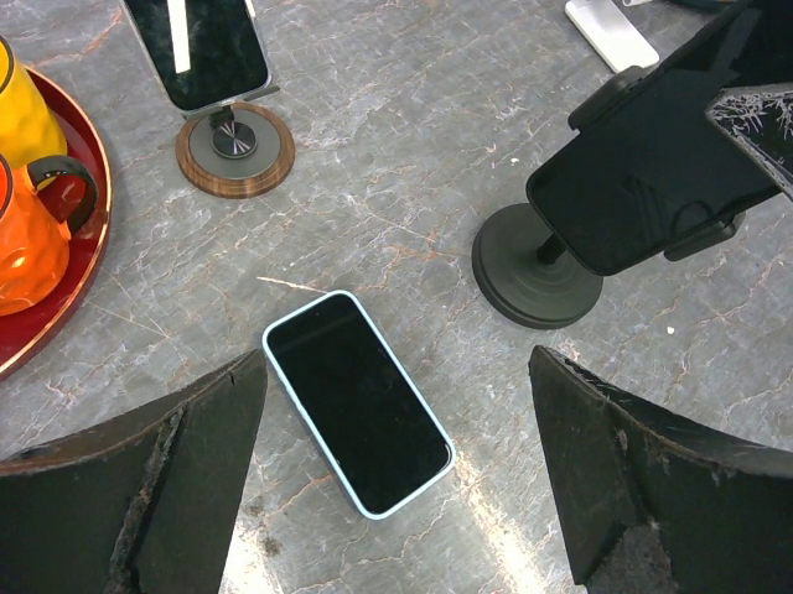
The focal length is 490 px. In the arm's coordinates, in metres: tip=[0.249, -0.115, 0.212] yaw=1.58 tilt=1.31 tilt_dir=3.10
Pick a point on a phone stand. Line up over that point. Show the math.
Phone stand: pixel (236, 154)
Where the gripper would land: (357, 444)
Error right in the image ≈ -0.104 m
Error up in the image ≈ 0.219 m
Image right, in the arm's axes = (cos(yaw), sin(yaw)) = (cos(1.58), sin(1.58)) = (-0.009, 1.000)
Image up, in the arm's axes = (-sin(yaw), cos(yaw)) = (-1.000, -0.009)
Move = error right · image right + error up · image up = -0.104 · (-0.009, 1.000) + 0.219 · (-1.000, -0.009) = (-0.218, -0.106) m
New position = tip + move = (0.249, -0.115) + (-0.218, -0.106) = (0.031, -0.221) m
Distance to move = √((-0.218)² + (-0.106)²) = 0.242 m
Lined up already (within 0.02 m)? 0.242 ≥ 0.02, so no
